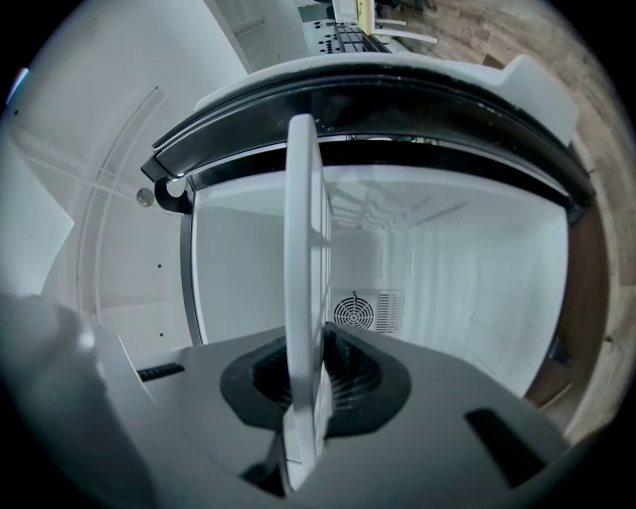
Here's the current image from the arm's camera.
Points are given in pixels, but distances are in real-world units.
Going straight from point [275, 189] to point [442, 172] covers 11 cm.
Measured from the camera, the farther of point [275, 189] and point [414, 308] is point [414, 308].
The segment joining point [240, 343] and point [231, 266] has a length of 11 cm.
